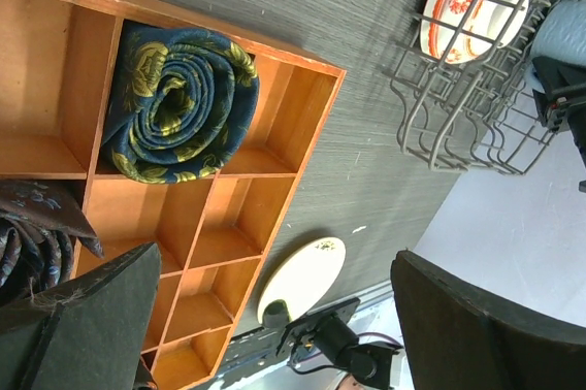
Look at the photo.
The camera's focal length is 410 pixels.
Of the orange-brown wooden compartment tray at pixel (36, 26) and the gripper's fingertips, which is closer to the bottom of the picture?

the gripper's fingertips

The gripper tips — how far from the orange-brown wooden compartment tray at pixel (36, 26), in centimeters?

16.5

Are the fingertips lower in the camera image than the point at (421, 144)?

yes

